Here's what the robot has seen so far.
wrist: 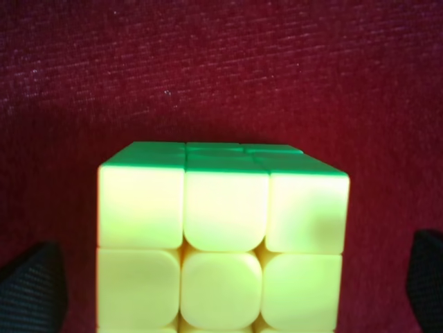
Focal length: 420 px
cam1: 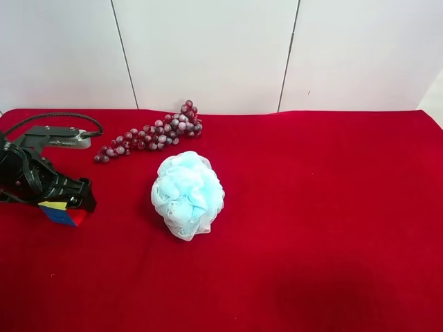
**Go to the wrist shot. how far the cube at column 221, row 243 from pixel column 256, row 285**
Around 1.4 centimetres.

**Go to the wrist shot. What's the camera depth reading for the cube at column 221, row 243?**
Around 10.2 centimetres.

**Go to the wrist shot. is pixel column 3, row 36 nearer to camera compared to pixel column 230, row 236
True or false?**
False.

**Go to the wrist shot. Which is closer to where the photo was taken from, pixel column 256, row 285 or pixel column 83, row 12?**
Pixel column 256, row 285.

